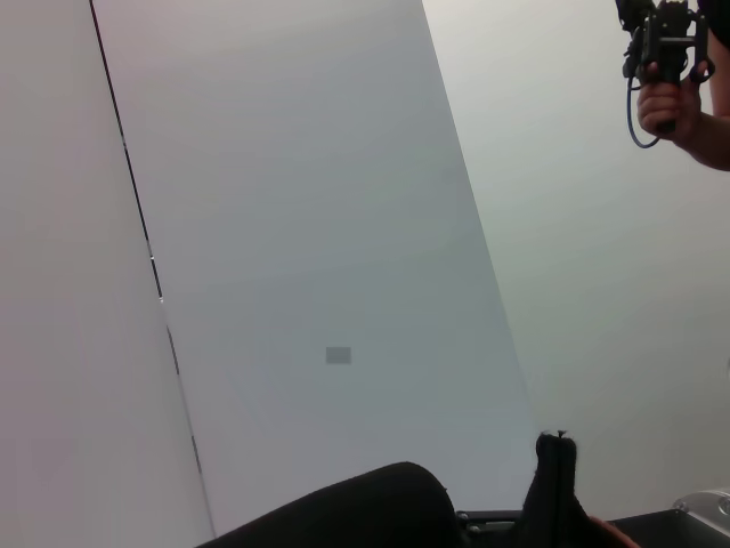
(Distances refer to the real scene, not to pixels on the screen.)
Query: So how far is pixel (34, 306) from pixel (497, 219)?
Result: 1.19 m
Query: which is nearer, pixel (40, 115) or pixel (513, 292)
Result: Pixel (40, 115)
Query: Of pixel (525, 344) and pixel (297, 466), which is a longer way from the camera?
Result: Pixel (525, 344)
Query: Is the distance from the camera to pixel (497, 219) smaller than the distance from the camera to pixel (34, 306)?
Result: No
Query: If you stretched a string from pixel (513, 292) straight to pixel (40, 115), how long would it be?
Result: 1.15 m
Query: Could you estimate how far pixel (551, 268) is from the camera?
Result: 1.60 m
